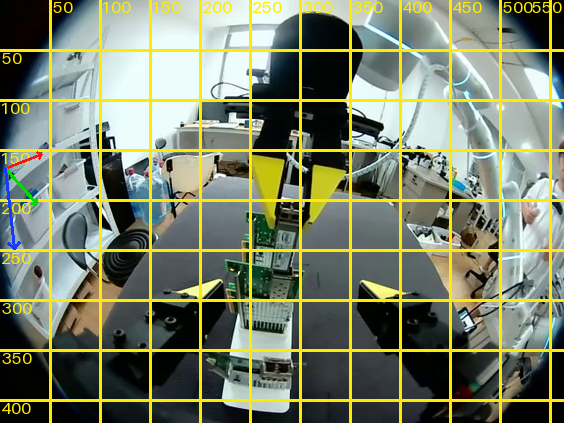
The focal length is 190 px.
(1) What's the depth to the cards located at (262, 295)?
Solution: The depth of the cards located at (262, 295) is 0.16 metres.
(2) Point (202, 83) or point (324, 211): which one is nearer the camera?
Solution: Of point (202, 83) and point (324, 211), the lower depth value goes to point (324, 211).
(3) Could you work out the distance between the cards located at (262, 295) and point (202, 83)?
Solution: The segment joining the cards located at (262, 295) and point (202, 83) has a length of 3.55 metres.
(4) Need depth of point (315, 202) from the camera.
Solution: Seen from the camera, point (315, 202) lies at a depth of 0.14 metres.
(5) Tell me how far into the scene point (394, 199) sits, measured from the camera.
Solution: Point (394, 199) sits 2.12 metres from the camera.
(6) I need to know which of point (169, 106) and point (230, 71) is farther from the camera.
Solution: Measured from the camera, the farther of point (169, 106) and point (230, 71) is point (230, 71).
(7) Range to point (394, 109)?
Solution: Along the camera's viewing axis, point (394, 109) is 2.36 metres out.
